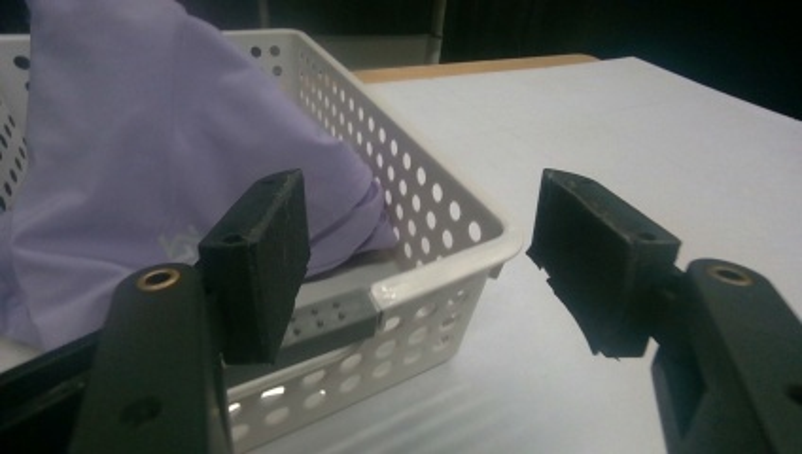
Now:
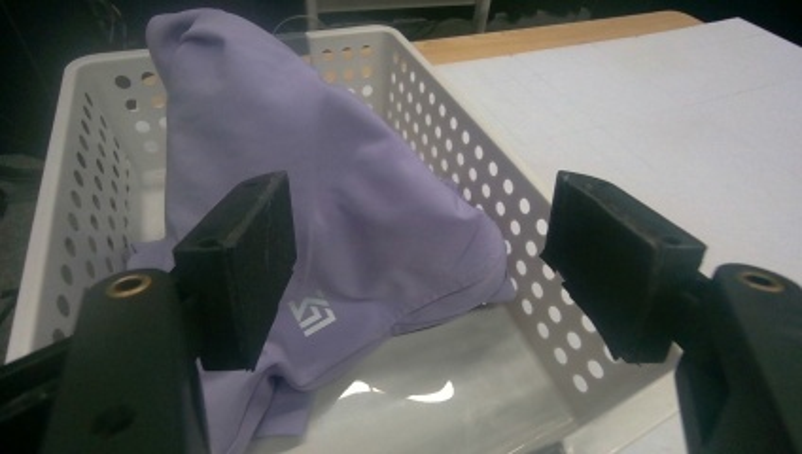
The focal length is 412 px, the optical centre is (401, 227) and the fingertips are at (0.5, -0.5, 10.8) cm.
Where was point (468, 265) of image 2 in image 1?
[334, 195]
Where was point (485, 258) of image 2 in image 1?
[351, 188]
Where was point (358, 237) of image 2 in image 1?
[224, 159]
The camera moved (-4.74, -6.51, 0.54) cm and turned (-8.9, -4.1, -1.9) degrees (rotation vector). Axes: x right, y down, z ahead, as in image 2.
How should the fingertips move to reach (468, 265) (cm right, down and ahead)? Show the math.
In image 1: (334, 195)
Lens distortion: small
Without the rotation = (334, 195) rotated by (8.9, 4.1, 1.9) degrees = (365, 128)
Shift in y = 128 − 265 = -137 px
Pixels from centre = 128 − 227 = -99 px
Depth = (focal length × move down − pixels from centre × move ahead) ÷ shift = (412 × (-6.51) − (-99) × 0.54) ÷ (-137) = (-2682.12 − (-53.46)) ÷ (-137) = -2628.66 ÷ (-137) = 19.2 cm
Right of the camera = (x − centre x) × depth ÷ focal length = (468 − 401) × 19.2 ÷ 412 = 3.1 cm
Down from the camera = (y − centre y) × depth ÷ focal length = (265 − 227) × 19.2 ÷ 412 = 1.8 cm
From the fingertips = (right, down, depth) − fingertips = (3.1, 1.8, 19.2) − (0.5, -0.5, 10.8) = (2.6, 2.3, 8.4) cm
Between the fingers? no
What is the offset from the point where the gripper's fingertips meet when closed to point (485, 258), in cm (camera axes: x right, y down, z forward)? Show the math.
In image 1: (351, 188)
Lens distortion: small
Without the rotation = (351, 188) rotated by (8.9, 4.1, 1.9) degrees = (382, 121)
Shift in y = 121 − 258 = -137 px
Pixels from centre = 121 − 227 = -106 px
Depth = (focal length × move down − pixels from centre × move ahead) ÷ shift = (412 × (-6.51) − (-106) × 0.54) ÷ (-137) = (-2682.12 − (-57.24)) ÷ (-137) = -2624.88 ÷ (-137) = 19.2 cm
Right of the camera = (x − centre x) × depth ÷ focal length = (485 − 401) × 19.2 ÷ 412 = 3.9 cm
Down from the camera = (y − centre y) × depth ÷ focal length = (258 − 227) × 19.2 ÷ 412 = 1.4 cm
From the fingertips = (right, down, depth) − fingertips = (3.9, 1.4, 19.2) − (0.5, -0.5, 10.8) = (3.4, 1.9, 8.4) cm
Between the fingers? no
